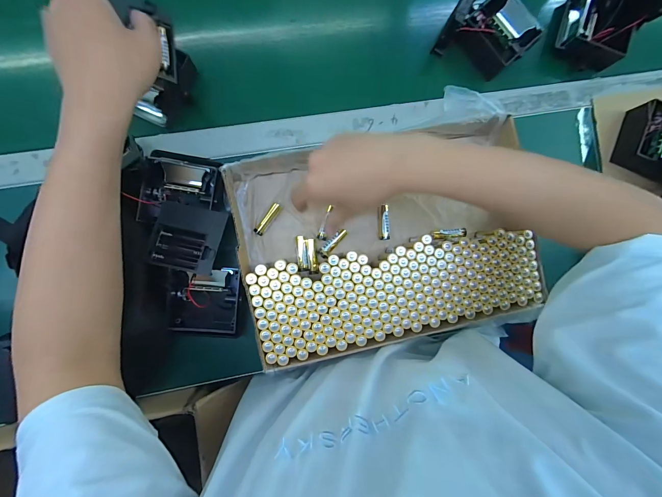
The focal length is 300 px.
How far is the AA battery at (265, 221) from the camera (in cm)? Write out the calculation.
Edges: (279, 203), (256, 234)
Real size ≈ 5.2 cm
Size in the image = √((279 − 256)² + (234 − 203)²) = 39 px
Depth = focal length × real size ÷ size in the image = 300 × 5.2 ÷ 39 = 40.0 cm
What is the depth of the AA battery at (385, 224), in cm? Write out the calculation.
Edges: (384, 204), (384, 240)
Real size ≈ 5.0 cm
Size in the image = 240 − 204 = 36 px
Depth = focal length × real size ÷ size in the image = 300 × 5.0 ÷ 36 = 41.7 cm
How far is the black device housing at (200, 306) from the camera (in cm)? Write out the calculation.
Edges: (172, 301), (238, 301)
Real size ≈ 8.5 cm
Size in the image = 238 − 172 = 66 px
Depth = focal length × real size ÷ size in the image = 300 × 8.5 ÷ 66 = 38.6 cm
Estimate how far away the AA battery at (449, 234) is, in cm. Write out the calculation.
Edges: (431, 235), (467, 232)
Real size ≈ 5.1 cm
Size in the image = √((467 − 431)² + (235 − 232)²) = 36 px
Depth = focal length × real size ÷ size in the image = 300 × 5.1 ÷ 36 = 42.5 cm
